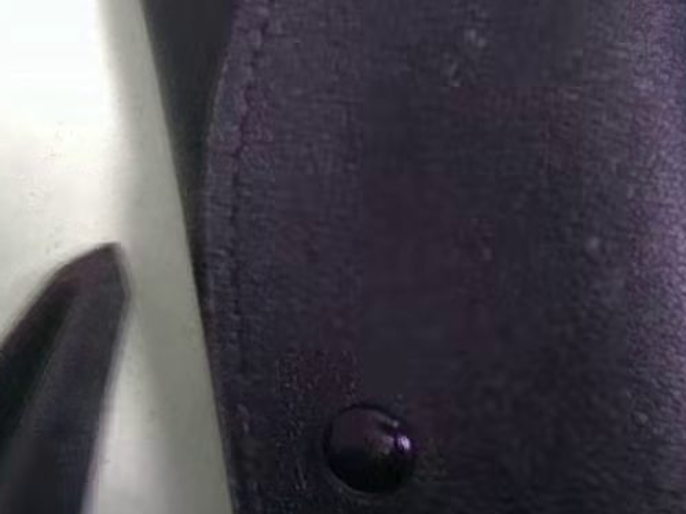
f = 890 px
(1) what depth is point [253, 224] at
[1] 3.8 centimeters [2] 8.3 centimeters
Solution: 2
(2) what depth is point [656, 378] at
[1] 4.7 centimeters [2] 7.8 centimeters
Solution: 2
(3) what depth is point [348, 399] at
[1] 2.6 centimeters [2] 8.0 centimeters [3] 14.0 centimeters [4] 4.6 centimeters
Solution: 2
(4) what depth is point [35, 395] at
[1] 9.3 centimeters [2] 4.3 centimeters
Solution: 1
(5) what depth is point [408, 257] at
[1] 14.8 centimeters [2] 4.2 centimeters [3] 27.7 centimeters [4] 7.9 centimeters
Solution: 4
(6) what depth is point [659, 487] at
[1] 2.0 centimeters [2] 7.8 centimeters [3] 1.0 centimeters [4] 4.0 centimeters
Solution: 2
